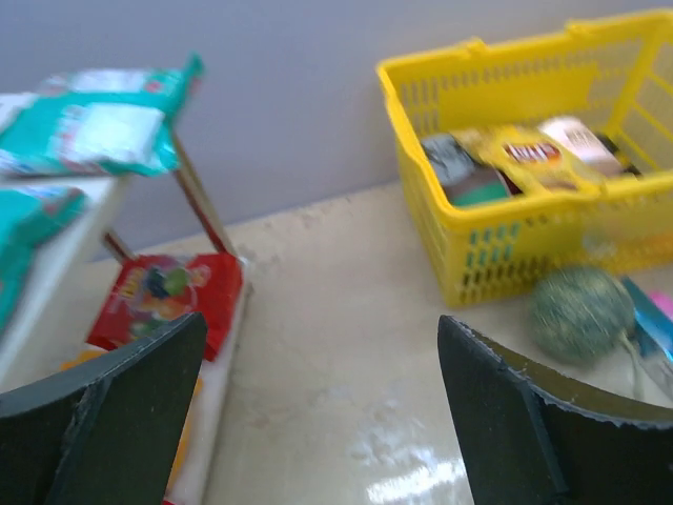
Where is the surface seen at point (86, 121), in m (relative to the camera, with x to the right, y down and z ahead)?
(-0.199, -0.104, 0.314)

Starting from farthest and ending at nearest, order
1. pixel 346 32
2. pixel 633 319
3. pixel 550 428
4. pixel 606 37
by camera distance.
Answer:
pixel 606 37 > pixel 346 32 > pixel 633 319 > pixel 550 428

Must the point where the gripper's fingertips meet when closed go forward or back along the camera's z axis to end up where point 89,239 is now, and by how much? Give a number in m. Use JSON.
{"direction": "forward", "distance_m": 0.137}

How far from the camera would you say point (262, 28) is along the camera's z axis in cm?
52.5

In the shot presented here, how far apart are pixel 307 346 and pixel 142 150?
1.213 feet

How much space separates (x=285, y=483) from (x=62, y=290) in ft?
1.158

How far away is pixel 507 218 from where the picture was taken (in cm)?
40.0

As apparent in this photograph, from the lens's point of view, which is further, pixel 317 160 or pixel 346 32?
pixel 317 160

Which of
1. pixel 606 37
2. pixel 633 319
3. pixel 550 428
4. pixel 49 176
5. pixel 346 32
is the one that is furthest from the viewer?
pixel 606 37

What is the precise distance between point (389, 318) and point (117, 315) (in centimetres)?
36.3

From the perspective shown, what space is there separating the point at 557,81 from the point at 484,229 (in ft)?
1.220

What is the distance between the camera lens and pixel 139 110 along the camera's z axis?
317 mm

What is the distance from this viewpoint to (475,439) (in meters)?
0.108

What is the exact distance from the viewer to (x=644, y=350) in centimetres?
51.1

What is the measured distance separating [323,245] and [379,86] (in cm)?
26.8

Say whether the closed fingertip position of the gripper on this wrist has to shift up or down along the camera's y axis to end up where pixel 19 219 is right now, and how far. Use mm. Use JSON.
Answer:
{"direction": "up", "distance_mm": 47}

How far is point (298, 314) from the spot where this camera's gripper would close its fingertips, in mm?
485

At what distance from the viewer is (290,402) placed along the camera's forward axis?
54.3 cm

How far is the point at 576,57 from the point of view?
0.613 meters

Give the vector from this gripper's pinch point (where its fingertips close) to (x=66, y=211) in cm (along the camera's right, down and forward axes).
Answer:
(-18.0, -5.4, 12.8)

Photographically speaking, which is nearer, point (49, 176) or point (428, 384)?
point (49, 176)

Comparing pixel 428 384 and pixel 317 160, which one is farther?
pixel 317 160

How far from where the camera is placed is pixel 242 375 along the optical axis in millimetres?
573

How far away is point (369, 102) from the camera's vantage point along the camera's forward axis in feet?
2.110

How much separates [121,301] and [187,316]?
446 millimetres

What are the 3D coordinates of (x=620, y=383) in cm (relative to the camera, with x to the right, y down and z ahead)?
(35.1, 16.1, 51.1)

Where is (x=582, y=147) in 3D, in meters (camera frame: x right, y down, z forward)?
(0.363, -0.164, 0.616)
